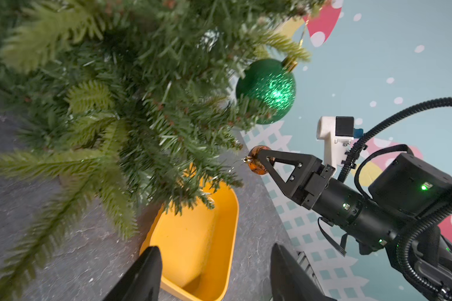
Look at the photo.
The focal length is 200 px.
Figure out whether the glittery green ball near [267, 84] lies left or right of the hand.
right
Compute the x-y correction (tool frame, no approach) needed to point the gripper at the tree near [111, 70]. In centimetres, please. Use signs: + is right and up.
(-9.2, 7.9)
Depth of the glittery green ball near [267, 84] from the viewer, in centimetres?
17.0
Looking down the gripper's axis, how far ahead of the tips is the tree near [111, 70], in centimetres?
13.4
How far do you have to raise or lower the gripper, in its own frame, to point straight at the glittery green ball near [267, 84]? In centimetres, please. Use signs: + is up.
6.9
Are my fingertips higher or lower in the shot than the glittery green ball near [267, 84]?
lower
